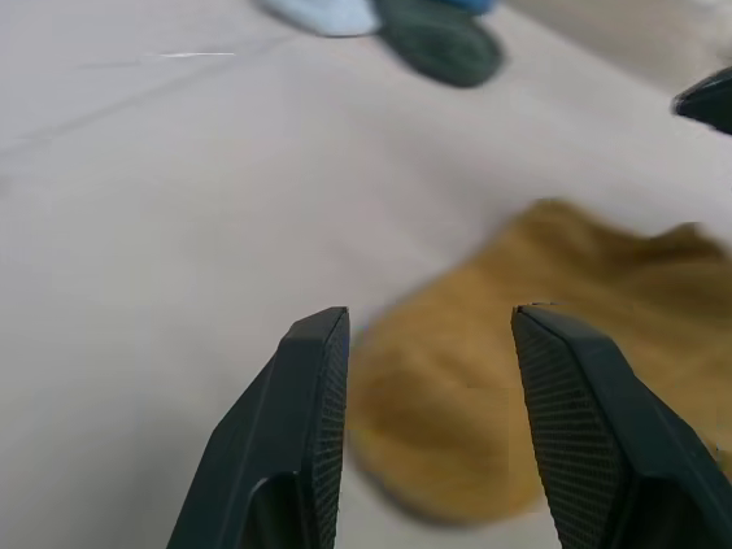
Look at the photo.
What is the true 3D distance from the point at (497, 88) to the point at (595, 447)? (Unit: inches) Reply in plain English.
The distance is about 10.6 in.
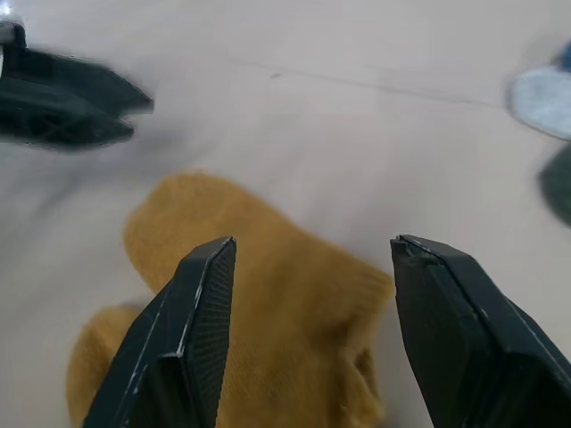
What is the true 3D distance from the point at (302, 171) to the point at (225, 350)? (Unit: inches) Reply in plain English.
The distance is about 5.5 in.
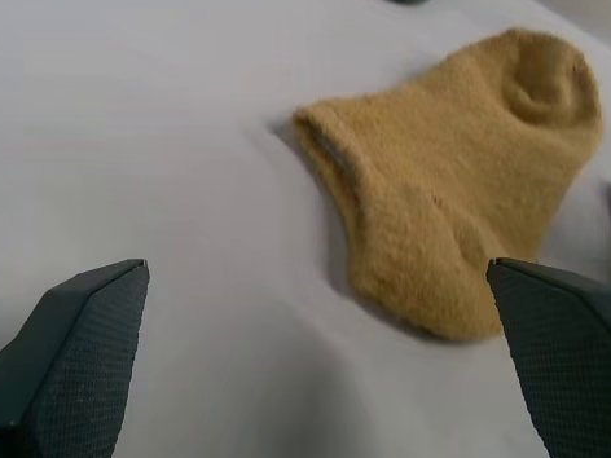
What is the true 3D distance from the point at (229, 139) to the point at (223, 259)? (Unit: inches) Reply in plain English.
The distance is about 1.9 in.
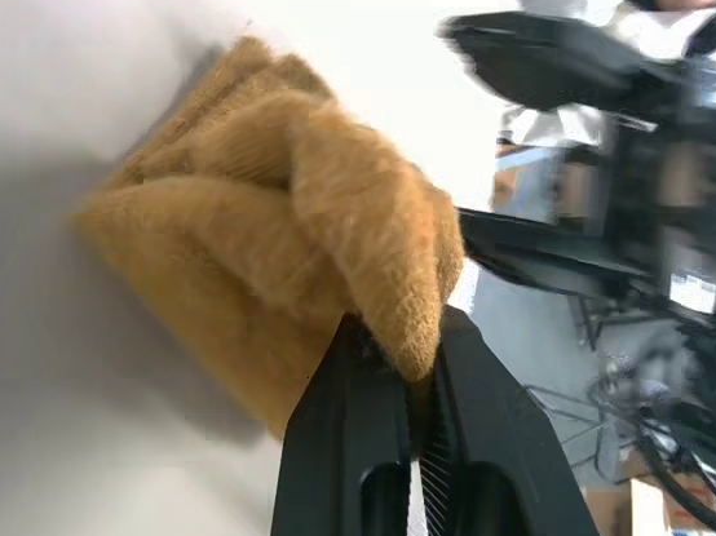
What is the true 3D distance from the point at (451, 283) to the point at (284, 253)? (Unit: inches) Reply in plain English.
The distance is about 1.0 in.
